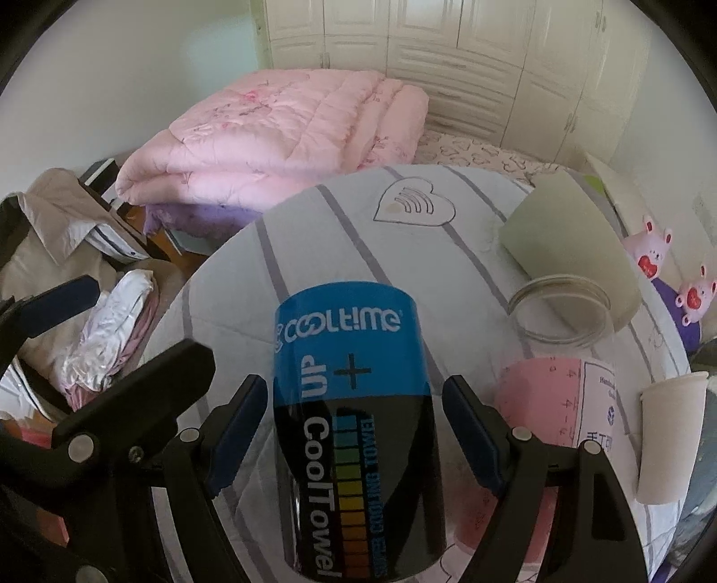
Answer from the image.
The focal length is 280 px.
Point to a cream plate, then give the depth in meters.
No cream plate in this image.

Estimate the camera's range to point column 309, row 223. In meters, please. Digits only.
0.196

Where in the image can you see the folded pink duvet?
column 287, row 135

